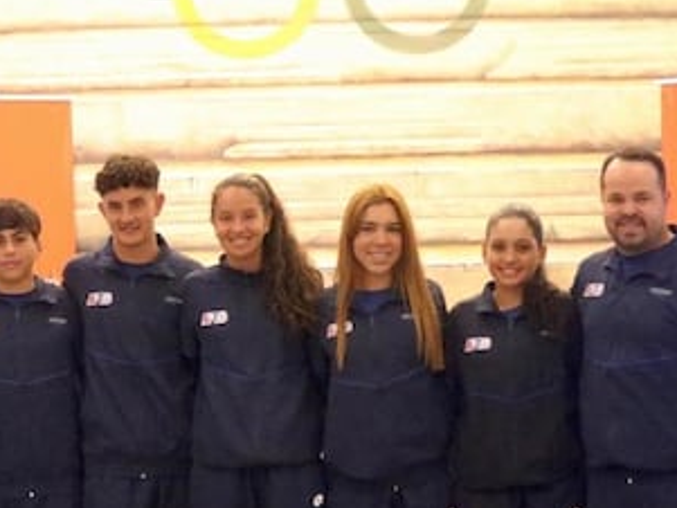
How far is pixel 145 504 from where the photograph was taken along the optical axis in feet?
12.7

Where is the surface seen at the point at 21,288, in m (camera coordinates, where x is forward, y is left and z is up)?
(3.95, 0.87, -0.09)

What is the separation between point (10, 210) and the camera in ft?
12.9

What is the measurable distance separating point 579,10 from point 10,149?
2.90m

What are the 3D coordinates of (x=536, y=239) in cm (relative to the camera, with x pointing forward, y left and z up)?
(381, -51, 4)

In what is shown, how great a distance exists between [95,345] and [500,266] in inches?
43.4

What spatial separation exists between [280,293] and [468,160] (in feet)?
11.7

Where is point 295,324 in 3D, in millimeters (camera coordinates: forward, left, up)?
(3829, 113, -186)

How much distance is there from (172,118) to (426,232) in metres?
1.37

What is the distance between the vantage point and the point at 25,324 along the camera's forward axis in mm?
3914

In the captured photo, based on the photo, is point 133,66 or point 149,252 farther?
point 133,66

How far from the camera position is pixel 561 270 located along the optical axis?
23.9 feet

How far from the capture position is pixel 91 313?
3.94 m

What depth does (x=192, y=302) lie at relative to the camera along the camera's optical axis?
390 cm

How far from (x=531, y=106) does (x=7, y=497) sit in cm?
416

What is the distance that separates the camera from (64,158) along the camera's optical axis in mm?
6360

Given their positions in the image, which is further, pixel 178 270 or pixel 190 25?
pixel 190 25

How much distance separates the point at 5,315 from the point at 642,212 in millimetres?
1694

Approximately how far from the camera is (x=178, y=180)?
7.12 metres

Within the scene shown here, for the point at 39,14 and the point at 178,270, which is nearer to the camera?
the point at 178,270

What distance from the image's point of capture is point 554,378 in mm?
3760
